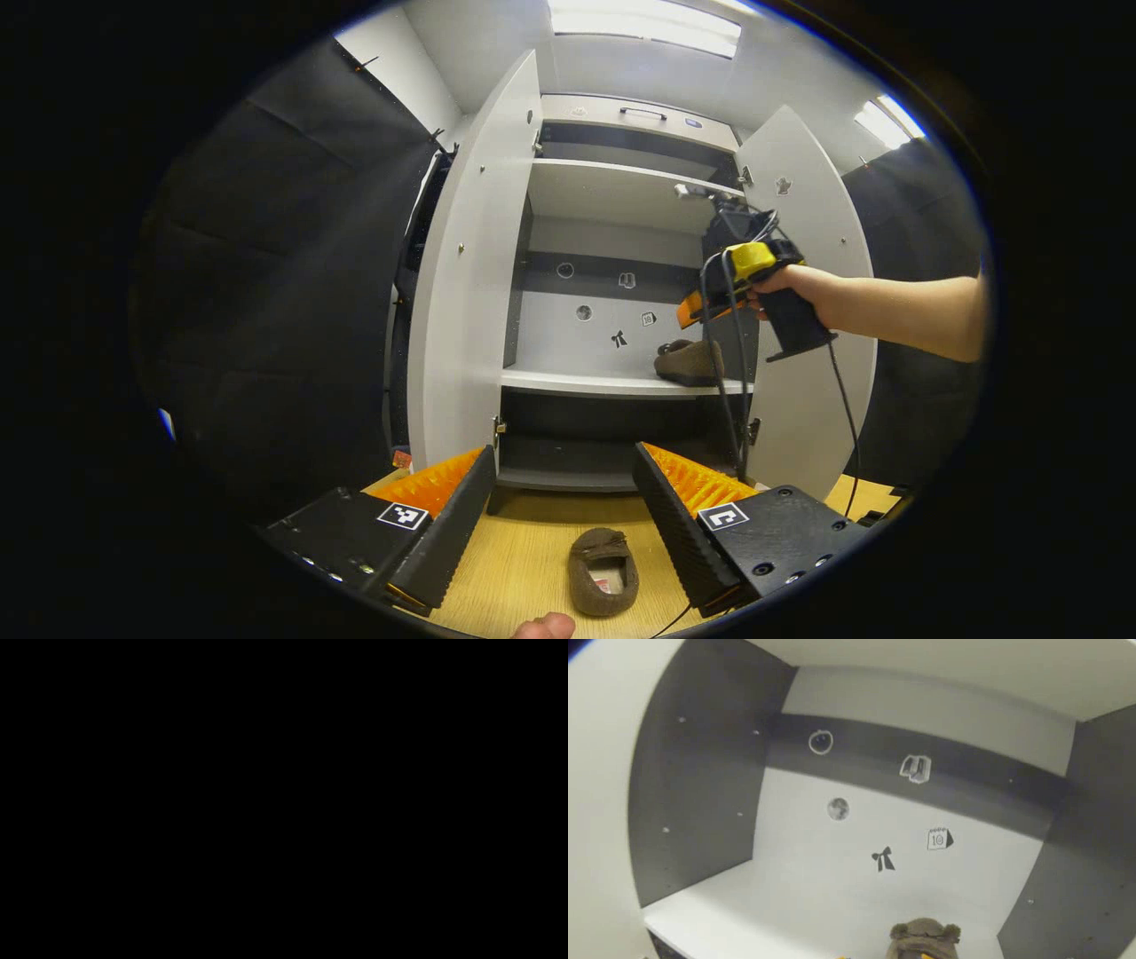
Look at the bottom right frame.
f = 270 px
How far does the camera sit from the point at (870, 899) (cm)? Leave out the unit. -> 41.9
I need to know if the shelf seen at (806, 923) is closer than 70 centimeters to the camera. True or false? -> True.
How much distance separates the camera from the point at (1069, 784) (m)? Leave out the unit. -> 0.284
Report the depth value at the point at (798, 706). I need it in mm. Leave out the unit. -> 443
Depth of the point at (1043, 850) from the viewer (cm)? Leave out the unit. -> 30.6
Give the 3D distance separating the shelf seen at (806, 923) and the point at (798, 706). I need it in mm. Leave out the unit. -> 396
